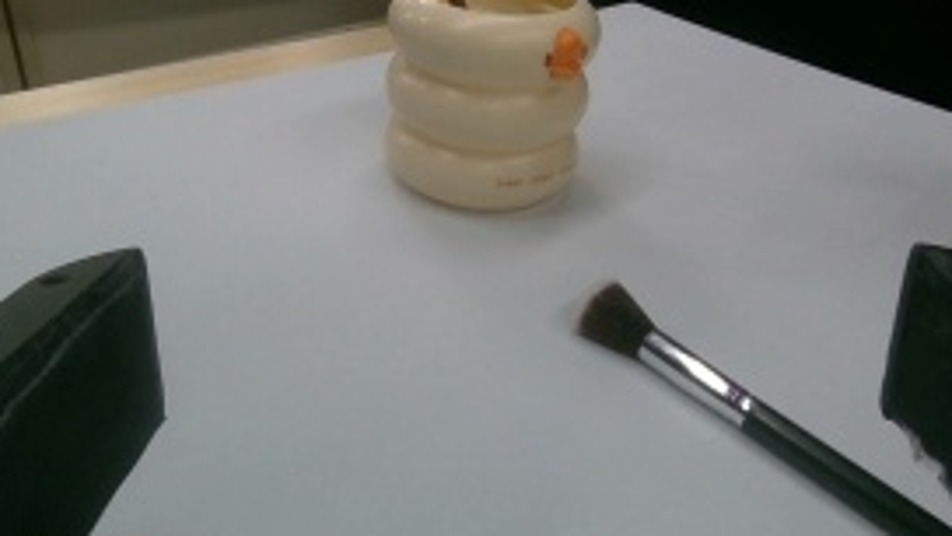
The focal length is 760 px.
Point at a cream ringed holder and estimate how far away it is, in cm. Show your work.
Location: (491, 78)
Opposite edges: (389, 84), (585, 94)
Apparent span = sqrt((585 - 389)^2 + (94 - 84)^2) = 196 px
Real span: about 9.3 cm
Distance = focal length * real span / apparent span = 760 * 9.3 / 196 = 36.1 cm
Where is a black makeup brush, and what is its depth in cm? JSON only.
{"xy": [761, 422], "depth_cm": 25.8}
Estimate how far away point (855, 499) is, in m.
0.237
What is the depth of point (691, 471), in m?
0.249
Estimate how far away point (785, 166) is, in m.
0.447
